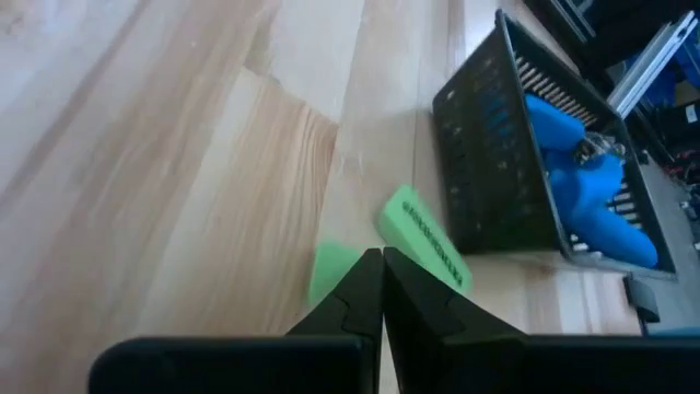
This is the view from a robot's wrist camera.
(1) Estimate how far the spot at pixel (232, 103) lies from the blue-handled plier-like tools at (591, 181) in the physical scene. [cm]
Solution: ~14.4 cm.
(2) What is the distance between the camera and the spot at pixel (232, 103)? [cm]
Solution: ~11.9 cm.
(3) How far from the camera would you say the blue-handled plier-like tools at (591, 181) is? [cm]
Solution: ~14.6 cm.
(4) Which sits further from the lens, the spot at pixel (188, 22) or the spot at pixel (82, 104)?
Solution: The spot at pixel (188, 22).
